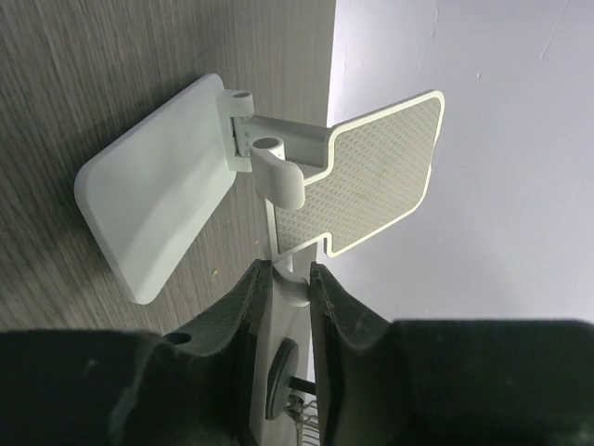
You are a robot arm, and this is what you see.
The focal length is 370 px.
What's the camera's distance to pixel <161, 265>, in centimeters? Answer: 17.3 centimetres.
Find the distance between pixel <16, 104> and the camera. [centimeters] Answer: 10.3 centimetres.
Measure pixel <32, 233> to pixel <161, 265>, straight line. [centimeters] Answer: 6.3 centimetres.
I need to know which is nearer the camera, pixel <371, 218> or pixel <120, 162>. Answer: Pixel <120, 162>.
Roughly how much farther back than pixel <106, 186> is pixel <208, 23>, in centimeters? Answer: 5.3 centimetres.
